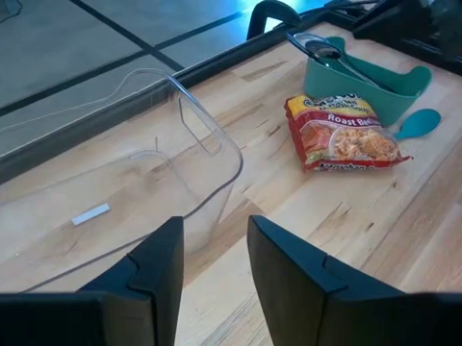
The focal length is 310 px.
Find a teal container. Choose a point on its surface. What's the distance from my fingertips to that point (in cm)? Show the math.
Where the fingertips would meet: at (220, 230), depth ≈ 11.0 cm
Teal container: at (331, 81), depth ≈ 42.6 cm
Ahead = object depth - fingertip depth = 42.6 - 11.0 = 31.6 cm
Right of the fingertips ≈ 18.2 cm
Down from the fingertips ≈ -15.0 cm
Distance = sqrt(ahead^2 + right^2 + down^2) = sqrt(31.6^2 + 18.2^2 + (-15.0)^2) = 39.4 cm
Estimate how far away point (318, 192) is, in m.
0.356
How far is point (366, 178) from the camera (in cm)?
37.2
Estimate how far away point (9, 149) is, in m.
0.361
